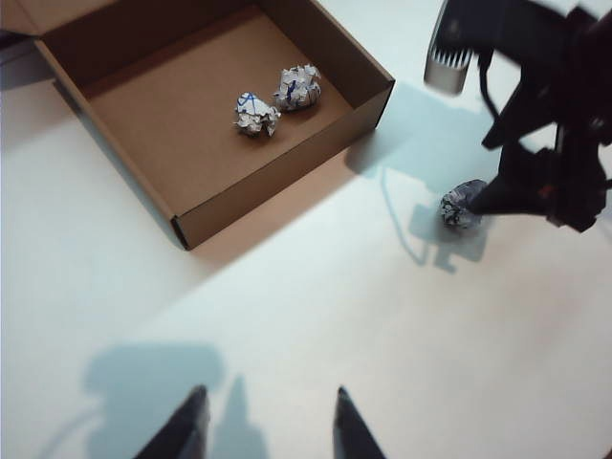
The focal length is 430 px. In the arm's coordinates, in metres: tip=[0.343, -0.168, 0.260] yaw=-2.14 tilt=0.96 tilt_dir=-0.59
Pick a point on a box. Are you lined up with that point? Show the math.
Box: pixel (277, 186)
Spot straight below the gripper: (283, 429)
Offset right in the picture ≈ -0.014 m
Offset up in the picture ≈ 0.178 m
Picture right, in the arm's axes = (cos(yaw), sin(yaw)) = (cos(-2.14), sin(-2.14)) = (-0.539, -0.842)
Picture up, in the arm's axes = (-sin(yaw), cos(yaw)) = (0.842, -0.539)
Move = offset right × picture right + offset up × picture up = -0.014 × (-0.539, -0.842) + 0.178 × (0.842, -0.539) = (0.157, -0.084) m
Goal = tip + move = (0.343, -0.168) + (0.157, -0.084) = (0.500, -0.252) m
Distance to move = √(0.157² + (-0.084)²) = 0.178 m
Lined up (within 0.02 m)? 0.178 ≥ 0.02, so no
